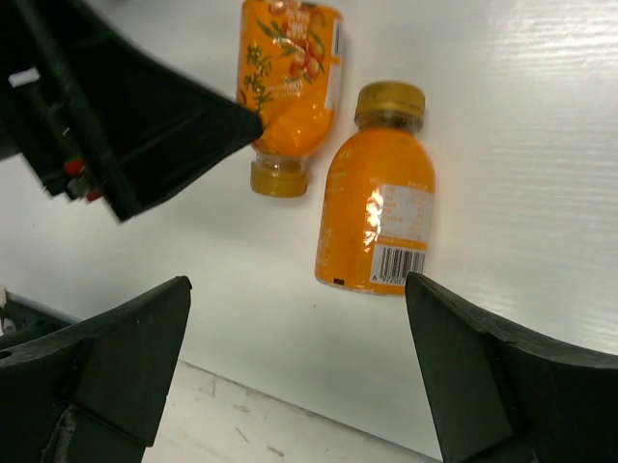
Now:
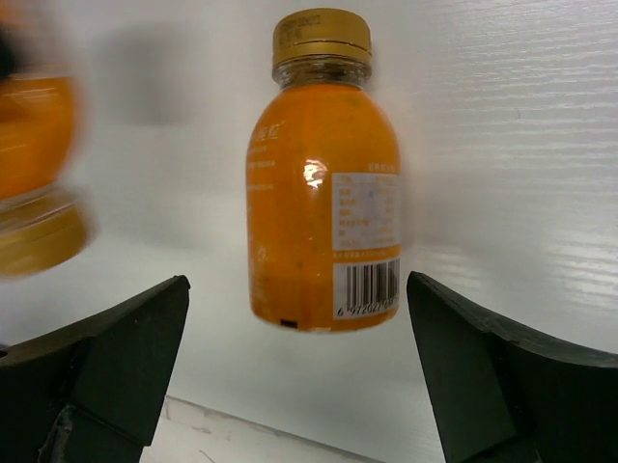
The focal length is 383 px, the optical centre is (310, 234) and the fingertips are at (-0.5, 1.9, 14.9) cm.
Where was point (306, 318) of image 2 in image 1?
[351, 279]
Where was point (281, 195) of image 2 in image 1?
[347, 195]
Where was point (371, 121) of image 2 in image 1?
[416, 155]
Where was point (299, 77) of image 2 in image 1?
[371, 123]
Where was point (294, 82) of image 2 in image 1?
[367, 126]
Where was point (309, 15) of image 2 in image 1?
[383, 84]
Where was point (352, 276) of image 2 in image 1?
[386, 254]
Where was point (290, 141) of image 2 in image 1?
[358, 161]
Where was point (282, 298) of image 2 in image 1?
[337, 264]
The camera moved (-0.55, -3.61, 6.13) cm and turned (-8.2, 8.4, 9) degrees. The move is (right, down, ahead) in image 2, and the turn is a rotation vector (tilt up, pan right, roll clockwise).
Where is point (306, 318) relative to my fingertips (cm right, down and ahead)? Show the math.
Same point in image 1: (351, 279)
Lens distortion: small
With the camera's turn undone = (351, 279) rotated by (8.2, -8.4, -9) degrees = (297, 222)
Parallax in y = 222 - 318 = -96 px
Pixels from centre = 222 - 234 = -12 px
Depth = (focal length * move down - pixels from centre * move ahead) / parallax = (383 * (-3.61) - (-12) * 6.13) / (-96) = (-1382.63 - (-73.56)) / (-96) = -1309.07 / (-96) = 13.6 cm
Right of the camera = (x - centre x) * depth / focal length = (306 - 310) * 13.6 / 383 = -0.1 cm
Down from the camera = (y - centre y) * depth / focal length = (318 - 234) * 13.6 / 383 = 3.0 cm
Offset = (right, down, depth) - fingertips = (-0.1, 3.0, 13.6) - (-0.5, 1.9, 14.9) = (0.4, 1.1, -1.3) cm
Between the fingers? yes
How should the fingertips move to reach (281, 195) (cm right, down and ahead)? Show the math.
Same point in image 1: (347, 195)
Lens distortion: small
With the camera's turn undone = (347, 195) rotated by (8.2, -8.4, -9) degrees = (280, 138)
Parallax in y = 138 - 195 = -57 px
Pixels from centre = 138 - 234 = -96 px
Depth = (focal length * move down - pixels from centre * move ahead) / parallax = (383 * (-3.61) - (-96) * 6.13) / (-57) = (-1382.63 - (-588.48)) / (-57) = -794.15 / (-57) = 13.9 cm
Right of the camera = (x - centre x) * depth / focal length = (281 - 310) * 13.9 / 383 = -1.1 cm
Down from the camera = (y - centre y) * depth / focal length = (195 - 234) * 13.9 / 383 = -1.4 cm
Offset = (right, down, depth) - fingertips = (-1.1, -1.4, 13.9) - (-0.5, 1.9, 14.9) = (-0.6, -3.3, -1.0) cm
Between the fingers? no
